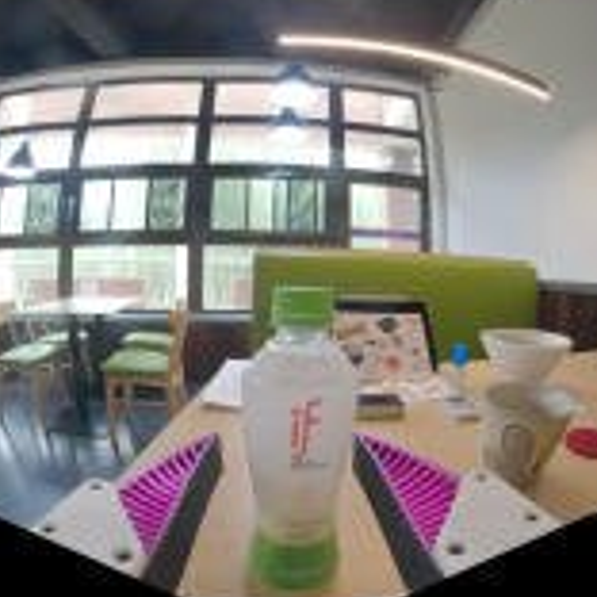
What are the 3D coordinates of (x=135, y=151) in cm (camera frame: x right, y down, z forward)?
(-161.6, -149.3, 283.7)

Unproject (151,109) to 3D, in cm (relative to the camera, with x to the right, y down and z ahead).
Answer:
(-150.3, -197.4, 280.5)

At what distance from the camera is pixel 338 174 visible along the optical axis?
3.22m

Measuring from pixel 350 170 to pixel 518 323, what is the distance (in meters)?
2.44

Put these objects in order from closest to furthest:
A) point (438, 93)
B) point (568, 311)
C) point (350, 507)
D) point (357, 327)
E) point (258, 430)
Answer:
point (258, 430) < point (350, 507) < point (357, 327) < point (568, 311) < point (438, 93)

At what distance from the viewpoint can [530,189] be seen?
1.69 meters

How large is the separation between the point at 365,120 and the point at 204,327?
2721mm

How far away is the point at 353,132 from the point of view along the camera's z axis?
3229 mm

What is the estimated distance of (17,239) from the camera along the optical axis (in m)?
2.46

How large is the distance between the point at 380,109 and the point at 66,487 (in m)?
4.26

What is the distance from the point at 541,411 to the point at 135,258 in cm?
330.3

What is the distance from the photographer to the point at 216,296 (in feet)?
10.43

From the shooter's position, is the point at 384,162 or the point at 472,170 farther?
the point at 384,162

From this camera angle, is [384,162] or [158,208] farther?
[384,162]

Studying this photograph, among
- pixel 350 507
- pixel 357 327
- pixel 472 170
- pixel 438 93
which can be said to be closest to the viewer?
pixel 350 507

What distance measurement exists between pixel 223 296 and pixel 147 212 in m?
1.13

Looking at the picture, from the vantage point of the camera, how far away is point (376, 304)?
2.456ft

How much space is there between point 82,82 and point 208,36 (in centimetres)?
145.7

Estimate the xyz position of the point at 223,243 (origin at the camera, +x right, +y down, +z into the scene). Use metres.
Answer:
(-0.709, -0.534, 3.120)

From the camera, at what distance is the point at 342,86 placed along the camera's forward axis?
315.8 cm

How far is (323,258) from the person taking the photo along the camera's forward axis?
1.30 metres

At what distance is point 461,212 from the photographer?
2.78 m

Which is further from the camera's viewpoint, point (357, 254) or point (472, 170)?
point (472, 170)
